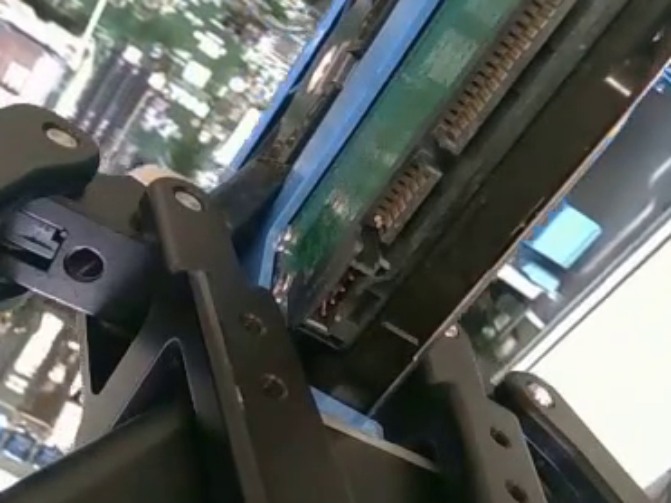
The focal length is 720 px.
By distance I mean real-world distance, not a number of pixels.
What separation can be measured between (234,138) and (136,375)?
39.1 cm

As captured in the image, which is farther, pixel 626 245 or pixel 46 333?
pixel 46 333

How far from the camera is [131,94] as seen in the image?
458 mm

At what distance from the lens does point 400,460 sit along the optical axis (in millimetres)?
97

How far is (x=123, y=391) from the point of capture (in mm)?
96

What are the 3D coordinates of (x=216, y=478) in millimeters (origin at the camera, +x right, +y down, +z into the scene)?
(-12, 23, 73)

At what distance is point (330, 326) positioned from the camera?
116 mm

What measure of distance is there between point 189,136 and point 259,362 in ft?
1.342

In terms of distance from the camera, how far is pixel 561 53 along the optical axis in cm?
10.0

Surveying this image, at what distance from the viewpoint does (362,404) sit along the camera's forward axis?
0.391 ft

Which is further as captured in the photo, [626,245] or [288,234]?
[626,245]

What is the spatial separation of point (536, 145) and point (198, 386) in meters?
0.058

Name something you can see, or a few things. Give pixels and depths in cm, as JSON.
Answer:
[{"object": "disk", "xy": [469, 113], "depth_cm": 10.5}]

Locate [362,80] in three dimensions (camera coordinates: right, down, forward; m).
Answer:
(0.005, -0.031, 0.130)

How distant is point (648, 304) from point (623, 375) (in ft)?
0.233

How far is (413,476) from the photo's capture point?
0.314ft

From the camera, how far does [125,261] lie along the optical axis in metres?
0.109

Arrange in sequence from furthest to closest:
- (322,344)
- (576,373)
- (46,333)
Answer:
(576,373), (46,333), (322,344)
